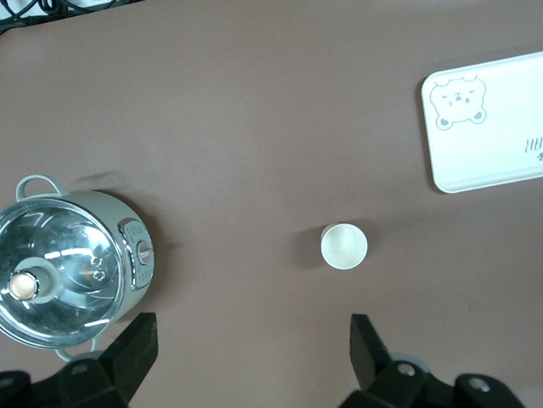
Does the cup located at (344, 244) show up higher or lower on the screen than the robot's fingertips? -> Higher
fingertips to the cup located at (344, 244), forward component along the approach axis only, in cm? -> Approx. 39.3 cm
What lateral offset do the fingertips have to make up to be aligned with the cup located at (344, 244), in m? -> Right 0.128 m
